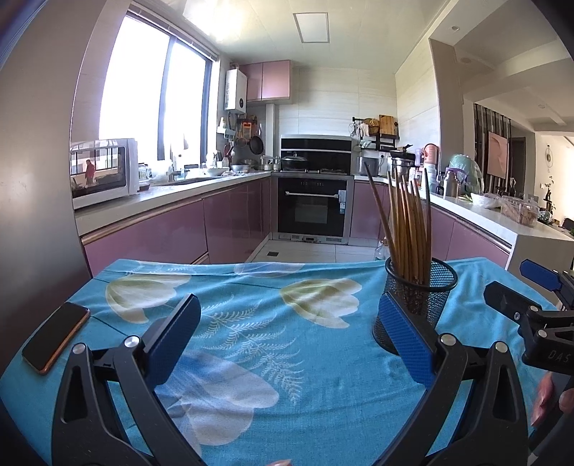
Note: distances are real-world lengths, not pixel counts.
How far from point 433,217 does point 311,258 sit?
1266mm

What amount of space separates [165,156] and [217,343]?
5.928ft

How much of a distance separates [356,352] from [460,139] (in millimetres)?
1943

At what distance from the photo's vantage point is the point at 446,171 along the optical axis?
1102 mm

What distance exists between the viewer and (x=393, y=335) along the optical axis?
0.09 meters

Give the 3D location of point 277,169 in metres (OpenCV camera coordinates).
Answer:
(-0.144, -0.759, 2.631)

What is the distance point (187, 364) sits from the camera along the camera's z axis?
18.7cm

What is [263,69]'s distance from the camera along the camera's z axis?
2240 mm

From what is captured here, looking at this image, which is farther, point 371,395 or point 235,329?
point 235,329

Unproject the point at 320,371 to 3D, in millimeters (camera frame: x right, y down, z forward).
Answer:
(33, 145, 195)

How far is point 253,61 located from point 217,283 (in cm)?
294.1

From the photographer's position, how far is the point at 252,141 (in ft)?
8.74

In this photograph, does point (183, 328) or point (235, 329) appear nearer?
point (183, 328)

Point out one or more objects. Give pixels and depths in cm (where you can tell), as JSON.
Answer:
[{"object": "phone", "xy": [56, 337]}, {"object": "black mesh cup", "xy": [416, 305]}, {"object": "blue flowered tablecloth", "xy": [251, 323], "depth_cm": 26.5}]

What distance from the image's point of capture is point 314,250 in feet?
7.54

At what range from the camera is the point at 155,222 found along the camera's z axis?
737 mm

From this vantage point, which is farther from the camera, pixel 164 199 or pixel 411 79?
pixel 411 79

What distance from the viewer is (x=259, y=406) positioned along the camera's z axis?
150mm
